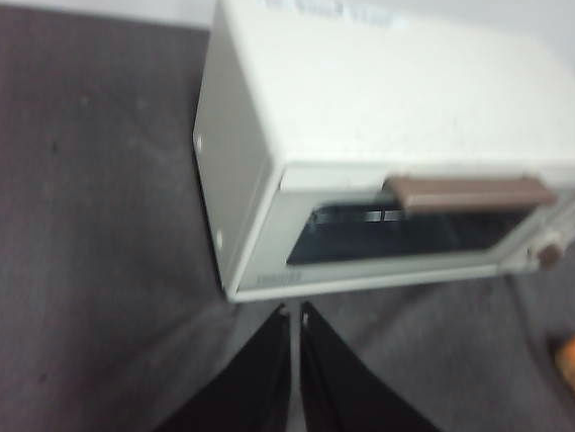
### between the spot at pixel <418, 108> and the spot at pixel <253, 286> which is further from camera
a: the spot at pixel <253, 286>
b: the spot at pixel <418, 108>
a

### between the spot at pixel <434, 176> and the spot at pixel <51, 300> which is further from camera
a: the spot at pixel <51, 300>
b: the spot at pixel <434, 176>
a

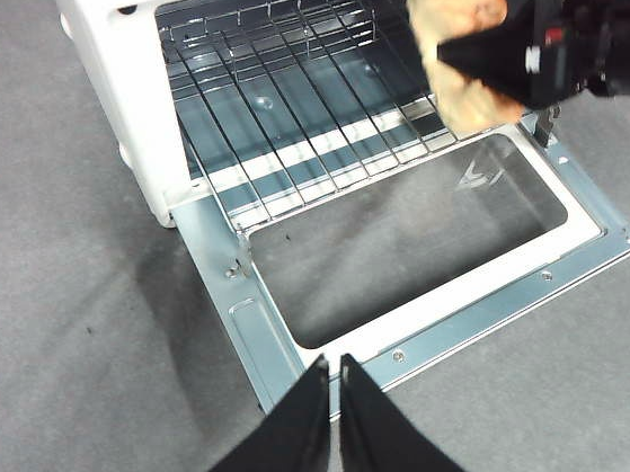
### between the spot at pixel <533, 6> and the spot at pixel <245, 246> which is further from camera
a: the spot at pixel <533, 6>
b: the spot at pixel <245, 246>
b

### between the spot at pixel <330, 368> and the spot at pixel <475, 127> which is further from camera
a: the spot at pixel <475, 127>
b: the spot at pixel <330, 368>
a

